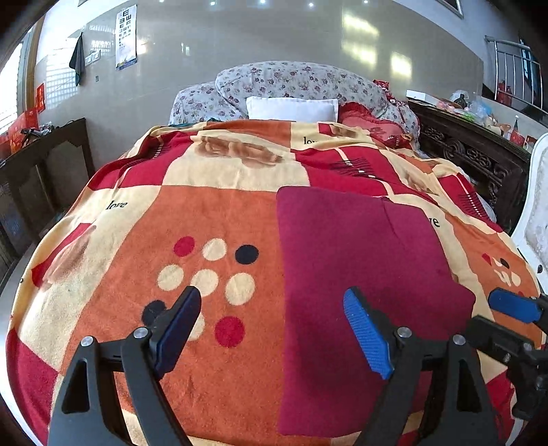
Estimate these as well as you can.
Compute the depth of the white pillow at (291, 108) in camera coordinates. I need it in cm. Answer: It's about 78.3 centimetres away.
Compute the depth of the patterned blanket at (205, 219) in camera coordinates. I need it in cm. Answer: It's about 29.1 centimetres away.
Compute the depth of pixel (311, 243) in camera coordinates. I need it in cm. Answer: It's about 18.4 centimetres away.
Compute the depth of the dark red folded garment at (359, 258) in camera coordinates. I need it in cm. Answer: It's about 16.6 centimetres away.
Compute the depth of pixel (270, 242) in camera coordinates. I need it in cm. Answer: It's about 26.4 centimetres away.
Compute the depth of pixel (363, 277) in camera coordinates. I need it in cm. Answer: It's about 15.3 centimetres away.
